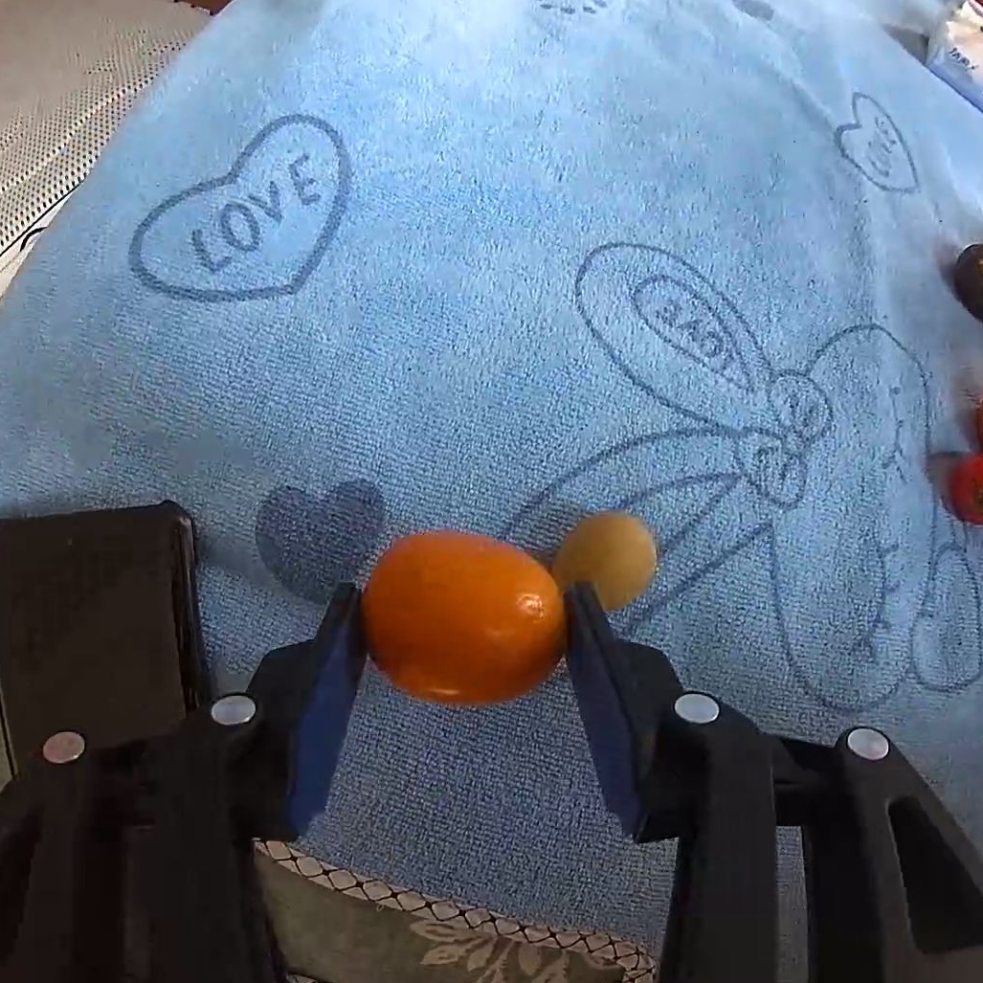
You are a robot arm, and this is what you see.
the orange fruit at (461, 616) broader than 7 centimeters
no
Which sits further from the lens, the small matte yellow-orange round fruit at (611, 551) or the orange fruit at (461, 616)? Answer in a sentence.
Looking at the orange fruit at (461, 616) and the small matte yellow-orange round fruit at (611, 551), the one further back is the small matte yellow-orange round fruit.
